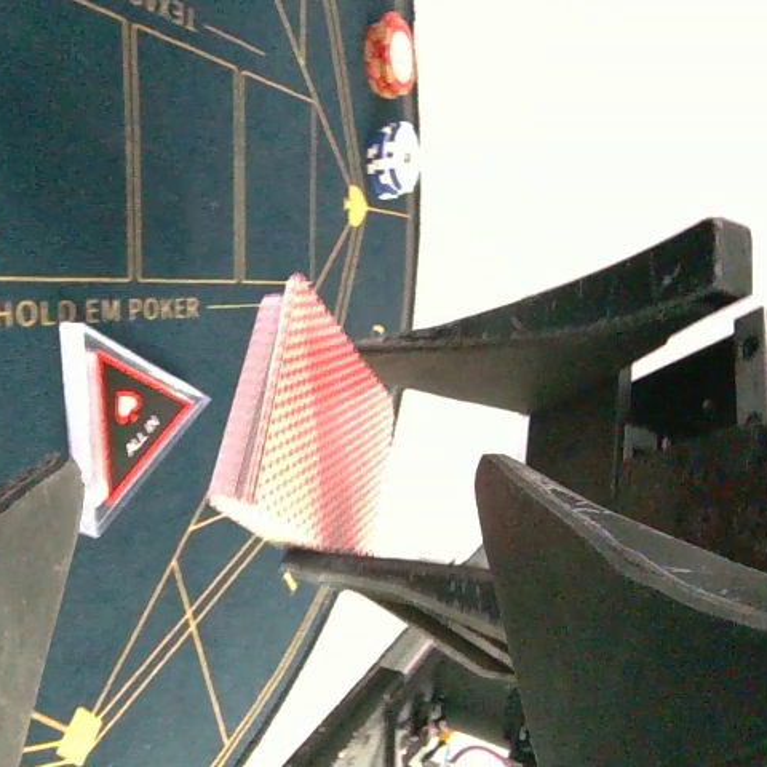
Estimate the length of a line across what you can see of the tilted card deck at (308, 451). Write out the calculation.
Real size ≈ 6.4 cm
Edge pixels: (283, 542), (343, 329)
Apparent size = √((343 - 283)² + (542 - 329)²) = 221 px
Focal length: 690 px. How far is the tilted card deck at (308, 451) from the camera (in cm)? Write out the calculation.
Depth = focal length · real size / apparent size = 690 · 6.4 / 221 = 20.0 cm
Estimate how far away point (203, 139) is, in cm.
27.3
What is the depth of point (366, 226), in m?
0.396
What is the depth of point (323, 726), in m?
0.428
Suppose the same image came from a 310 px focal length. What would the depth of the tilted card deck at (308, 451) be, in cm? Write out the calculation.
Depth = focal length · real size / apparent size = 310 · 6.4 / 221 = 9.0 cm
